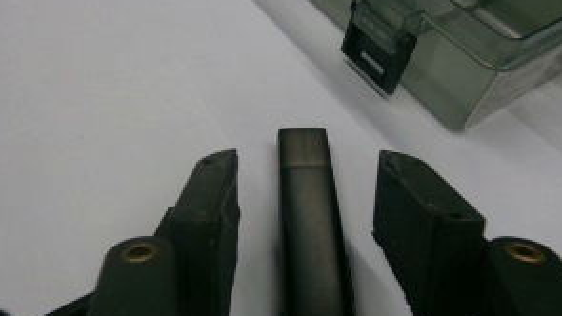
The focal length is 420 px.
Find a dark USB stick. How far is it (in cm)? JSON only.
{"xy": [311, 237], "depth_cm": 10.8}
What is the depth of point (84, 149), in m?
0.135
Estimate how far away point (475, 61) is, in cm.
11.8
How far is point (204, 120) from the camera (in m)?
0.143
